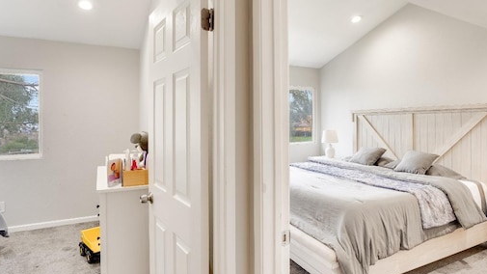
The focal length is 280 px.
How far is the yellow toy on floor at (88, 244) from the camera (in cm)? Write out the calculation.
Opposite edges: (90, 227), (90, 263)
Real span: about 35.3 cm
Apparent span = 263 - 227 = 36 px
Depth = focal length * real span / apparent span = 280 * 35.3 / 36 = 274.6 cm
